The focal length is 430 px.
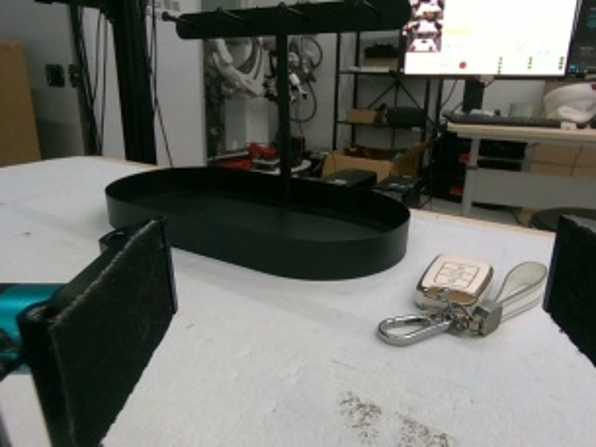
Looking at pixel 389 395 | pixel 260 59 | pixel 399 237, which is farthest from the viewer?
pixel 260 59

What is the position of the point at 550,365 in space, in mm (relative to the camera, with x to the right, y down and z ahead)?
(126, 71, 207)

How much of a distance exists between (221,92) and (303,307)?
2.869 meters

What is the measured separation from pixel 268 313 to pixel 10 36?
7.334 feet

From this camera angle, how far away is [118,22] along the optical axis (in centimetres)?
129.8

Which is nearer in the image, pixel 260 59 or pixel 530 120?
pixel 530 120

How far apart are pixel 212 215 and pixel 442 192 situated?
270.0cm

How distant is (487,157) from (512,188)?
485mm

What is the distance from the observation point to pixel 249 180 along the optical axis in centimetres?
47.6

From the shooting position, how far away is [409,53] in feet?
5.666

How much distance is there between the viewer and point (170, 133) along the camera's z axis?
7.425 ft

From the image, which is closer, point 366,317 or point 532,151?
point 366,317

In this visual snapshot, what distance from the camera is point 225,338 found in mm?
229

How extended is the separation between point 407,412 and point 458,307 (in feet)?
0.280

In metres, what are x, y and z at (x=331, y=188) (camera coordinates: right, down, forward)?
(0.034, -0.036, 0.430)

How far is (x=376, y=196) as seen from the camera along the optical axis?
40.3cm

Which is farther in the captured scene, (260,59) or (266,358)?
(260,59)

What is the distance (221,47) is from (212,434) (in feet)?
9.250

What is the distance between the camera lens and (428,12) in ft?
5.373

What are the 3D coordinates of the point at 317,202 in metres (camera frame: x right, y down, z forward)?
(0.021, -0.022, 0.440)

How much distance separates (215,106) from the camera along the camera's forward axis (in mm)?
2945

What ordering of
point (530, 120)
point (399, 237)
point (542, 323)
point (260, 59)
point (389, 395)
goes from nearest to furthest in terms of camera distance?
point (389, 395), point (542, 323), point (399, 237), point (530, 120), point (260, 59)

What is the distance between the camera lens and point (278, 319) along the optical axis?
0.248 meters
